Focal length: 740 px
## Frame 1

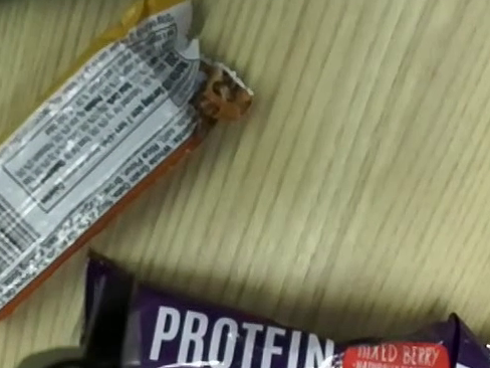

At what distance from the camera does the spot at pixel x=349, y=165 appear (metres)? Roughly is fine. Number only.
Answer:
0.24
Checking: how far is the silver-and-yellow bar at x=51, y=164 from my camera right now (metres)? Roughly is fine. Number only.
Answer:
0.21
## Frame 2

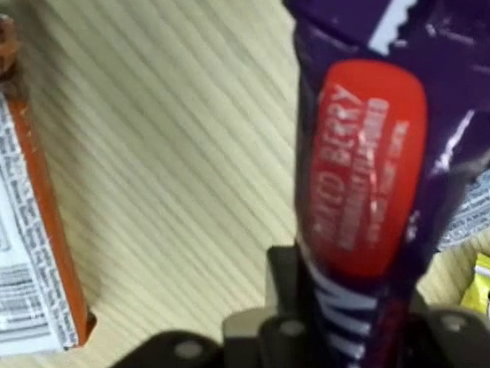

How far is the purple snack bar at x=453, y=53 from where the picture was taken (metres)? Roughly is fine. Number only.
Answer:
0.11
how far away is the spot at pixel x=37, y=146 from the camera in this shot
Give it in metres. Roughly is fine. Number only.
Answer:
0.22
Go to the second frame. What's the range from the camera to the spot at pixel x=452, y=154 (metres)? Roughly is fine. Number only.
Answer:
0.12
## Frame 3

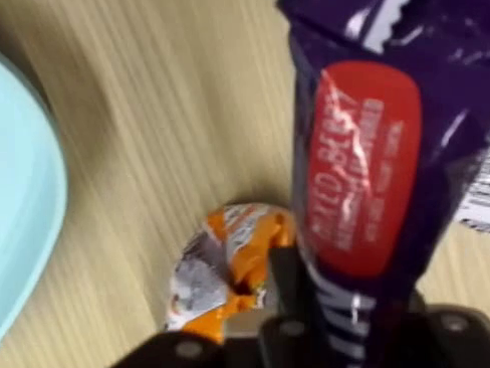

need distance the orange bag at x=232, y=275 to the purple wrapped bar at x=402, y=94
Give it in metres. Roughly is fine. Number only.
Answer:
0.18
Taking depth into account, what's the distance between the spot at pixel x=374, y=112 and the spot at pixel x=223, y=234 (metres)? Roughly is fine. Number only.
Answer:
0.19
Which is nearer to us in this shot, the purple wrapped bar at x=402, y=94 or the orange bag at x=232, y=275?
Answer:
purple wrapped bar
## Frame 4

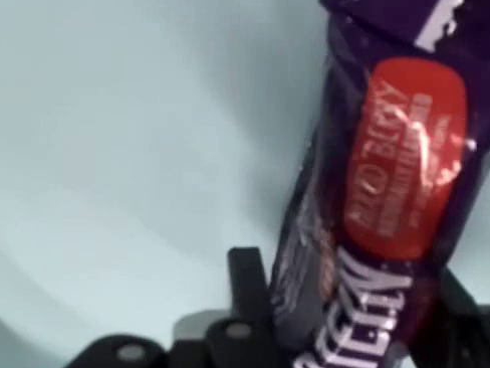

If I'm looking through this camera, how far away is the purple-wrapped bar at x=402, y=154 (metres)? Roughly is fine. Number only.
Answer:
0.13
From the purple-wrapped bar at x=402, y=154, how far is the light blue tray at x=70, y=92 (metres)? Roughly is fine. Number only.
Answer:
0.09
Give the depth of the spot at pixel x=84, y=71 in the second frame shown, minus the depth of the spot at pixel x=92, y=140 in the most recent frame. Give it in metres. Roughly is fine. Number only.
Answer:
0.04
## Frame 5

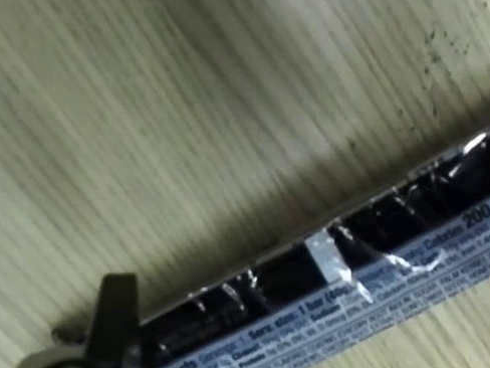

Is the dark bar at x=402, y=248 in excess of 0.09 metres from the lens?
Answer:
yes
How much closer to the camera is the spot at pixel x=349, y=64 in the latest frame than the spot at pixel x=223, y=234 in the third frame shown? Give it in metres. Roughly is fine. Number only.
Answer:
0.13
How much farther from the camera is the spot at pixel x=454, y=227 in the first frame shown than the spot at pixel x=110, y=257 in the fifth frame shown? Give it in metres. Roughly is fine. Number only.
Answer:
0.06
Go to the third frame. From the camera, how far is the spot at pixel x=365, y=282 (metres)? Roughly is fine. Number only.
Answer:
0.13
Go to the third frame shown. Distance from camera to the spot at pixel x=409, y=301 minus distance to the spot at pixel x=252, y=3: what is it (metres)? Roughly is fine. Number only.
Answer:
-0.15
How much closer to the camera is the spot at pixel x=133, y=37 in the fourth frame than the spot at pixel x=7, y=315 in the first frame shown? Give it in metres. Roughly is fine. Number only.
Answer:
0.06
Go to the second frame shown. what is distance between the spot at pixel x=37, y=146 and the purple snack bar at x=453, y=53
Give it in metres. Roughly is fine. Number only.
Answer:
0.14
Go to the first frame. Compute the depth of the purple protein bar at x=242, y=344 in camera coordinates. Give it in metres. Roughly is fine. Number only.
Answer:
0.22
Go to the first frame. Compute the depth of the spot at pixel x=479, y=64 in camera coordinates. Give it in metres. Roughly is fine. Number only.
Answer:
0.24
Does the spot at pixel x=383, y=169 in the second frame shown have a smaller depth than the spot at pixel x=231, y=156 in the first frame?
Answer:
yes
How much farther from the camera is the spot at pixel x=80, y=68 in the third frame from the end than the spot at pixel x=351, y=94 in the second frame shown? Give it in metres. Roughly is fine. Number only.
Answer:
0.18
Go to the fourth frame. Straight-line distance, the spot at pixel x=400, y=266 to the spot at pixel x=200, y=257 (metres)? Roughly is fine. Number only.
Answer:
0.07
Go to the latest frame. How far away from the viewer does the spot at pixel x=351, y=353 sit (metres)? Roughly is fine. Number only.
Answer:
0.22
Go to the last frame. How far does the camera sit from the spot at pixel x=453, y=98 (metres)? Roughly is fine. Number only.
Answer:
0.18
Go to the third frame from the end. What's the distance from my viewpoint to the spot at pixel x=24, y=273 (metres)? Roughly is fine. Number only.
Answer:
0.32
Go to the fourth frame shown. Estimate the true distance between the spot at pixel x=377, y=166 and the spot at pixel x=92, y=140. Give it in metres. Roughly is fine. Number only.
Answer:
0.08
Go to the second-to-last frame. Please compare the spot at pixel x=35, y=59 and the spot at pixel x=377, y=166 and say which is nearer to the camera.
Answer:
spot at pixel x=377, y=166
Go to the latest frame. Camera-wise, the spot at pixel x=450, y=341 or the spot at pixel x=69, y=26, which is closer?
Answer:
spot at pixel x=69, y=26
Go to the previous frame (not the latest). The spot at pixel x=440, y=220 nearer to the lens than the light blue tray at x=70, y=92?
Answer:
yes
